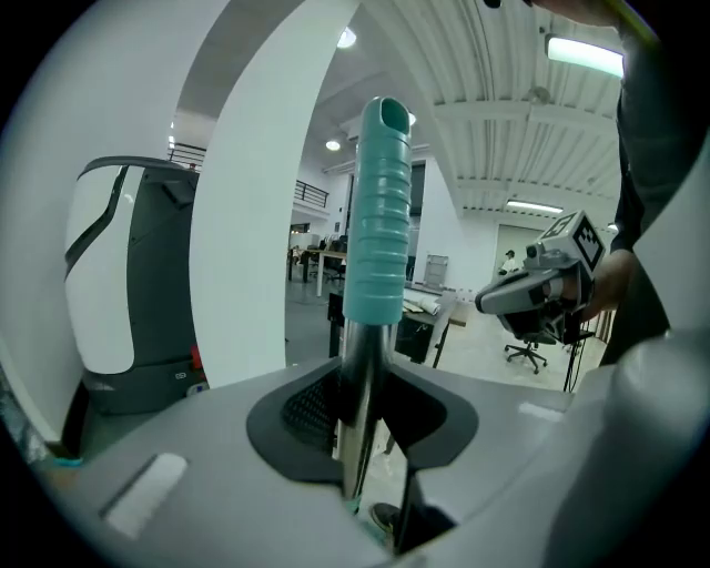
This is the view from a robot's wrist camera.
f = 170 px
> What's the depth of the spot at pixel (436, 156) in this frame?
Estimated at 1944 millimeters.
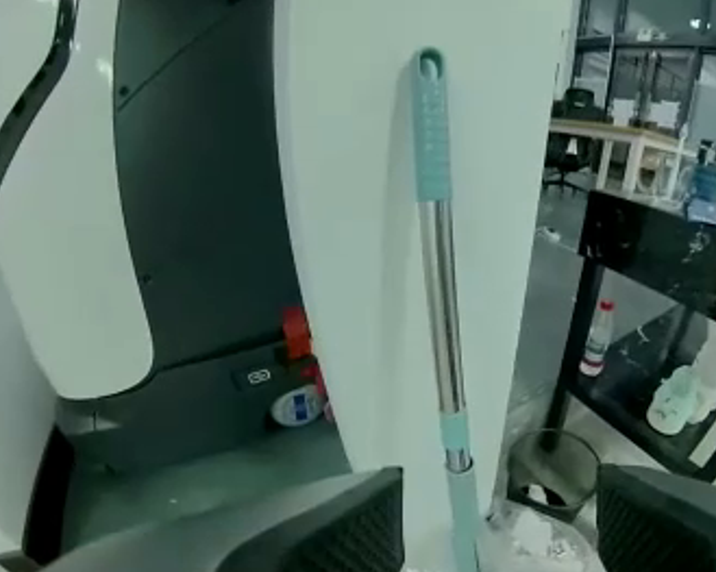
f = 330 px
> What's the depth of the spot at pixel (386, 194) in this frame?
Estimated at 225 millimeters.
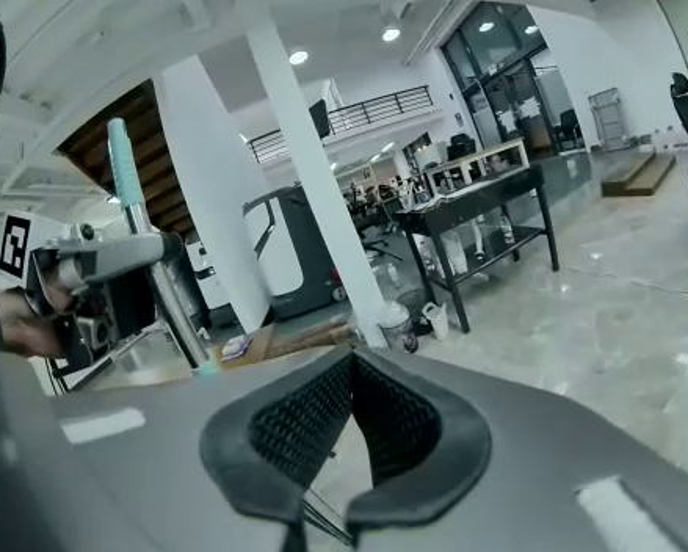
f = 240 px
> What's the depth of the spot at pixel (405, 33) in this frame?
Estimated at 4422 millimeters.
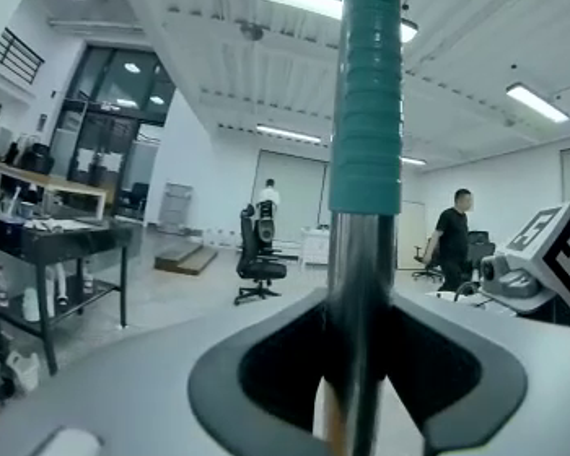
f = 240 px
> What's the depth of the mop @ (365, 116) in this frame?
Estimated at 68 millimeters.
